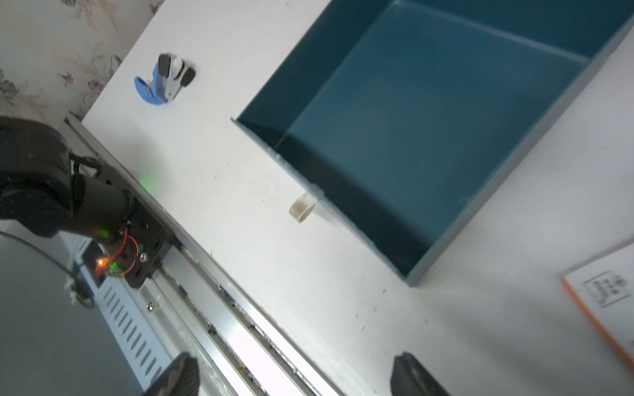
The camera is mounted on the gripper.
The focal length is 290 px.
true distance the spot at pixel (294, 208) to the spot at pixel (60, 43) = 53.6 cm
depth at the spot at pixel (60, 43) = 45.3 cm
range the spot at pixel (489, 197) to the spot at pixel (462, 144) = 4.4 cm
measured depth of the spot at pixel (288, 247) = 25.4 cm
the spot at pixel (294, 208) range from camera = 24.7 cm
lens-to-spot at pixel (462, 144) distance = 23.3 cm
